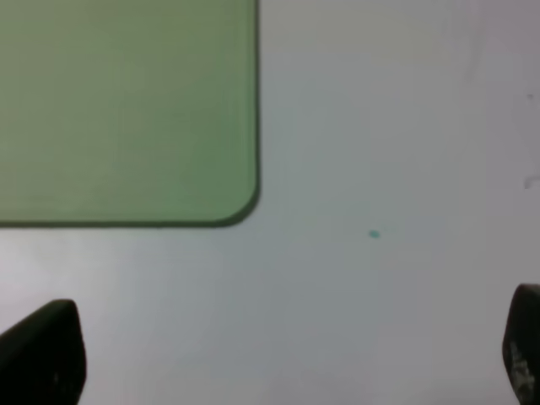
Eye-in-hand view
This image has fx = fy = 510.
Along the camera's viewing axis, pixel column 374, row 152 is 422 mm out.
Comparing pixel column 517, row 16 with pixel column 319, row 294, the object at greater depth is pixel column 517, row 16.
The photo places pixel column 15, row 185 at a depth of 379 mm.
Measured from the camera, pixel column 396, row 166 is 421 mm away.
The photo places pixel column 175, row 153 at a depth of 399 mm.
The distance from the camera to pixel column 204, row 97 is 415 mm.
